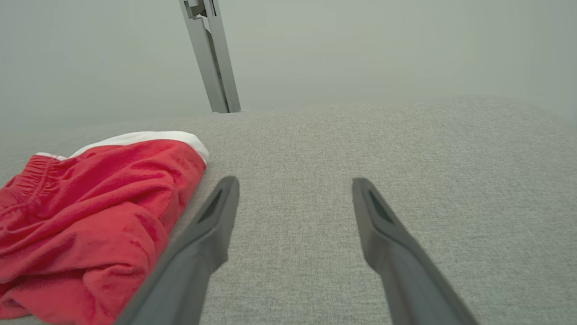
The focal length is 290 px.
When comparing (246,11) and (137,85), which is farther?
(137,85)

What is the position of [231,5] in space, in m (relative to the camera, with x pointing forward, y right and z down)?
(0.609, -0.124, -0.337)

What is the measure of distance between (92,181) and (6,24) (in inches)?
28.65

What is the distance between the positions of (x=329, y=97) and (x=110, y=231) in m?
0.622

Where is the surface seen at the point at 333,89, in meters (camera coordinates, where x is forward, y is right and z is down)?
(0.712, 0.112, -0.182)

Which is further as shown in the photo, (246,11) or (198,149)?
(246,11)

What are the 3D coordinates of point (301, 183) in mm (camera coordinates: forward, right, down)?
(267, 12, 20)

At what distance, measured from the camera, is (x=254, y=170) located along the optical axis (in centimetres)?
28.8

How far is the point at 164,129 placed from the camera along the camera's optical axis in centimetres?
39.9

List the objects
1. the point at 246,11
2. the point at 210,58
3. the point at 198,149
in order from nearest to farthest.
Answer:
the point at 198,149
the point at 246,11
the point at 210,58

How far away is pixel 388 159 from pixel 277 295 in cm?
17.1

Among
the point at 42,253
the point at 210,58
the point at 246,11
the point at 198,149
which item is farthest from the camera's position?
the point at 210,58

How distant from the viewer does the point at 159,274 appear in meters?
0.068

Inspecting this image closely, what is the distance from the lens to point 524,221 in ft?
0.701

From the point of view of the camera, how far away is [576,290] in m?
0.169

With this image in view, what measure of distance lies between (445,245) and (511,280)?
42 mm

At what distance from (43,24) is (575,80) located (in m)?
1.277

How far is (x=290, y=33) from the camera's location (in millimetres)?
640

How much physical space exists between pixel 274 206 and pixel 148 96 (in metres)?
0.630

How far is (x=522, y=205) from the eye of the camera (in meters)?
0.226

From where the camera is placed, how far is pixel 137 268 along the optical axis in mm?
171

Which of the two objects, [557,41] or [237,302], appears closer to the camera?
[237,302]

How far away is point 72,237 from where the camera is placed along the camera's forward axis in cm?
17.3
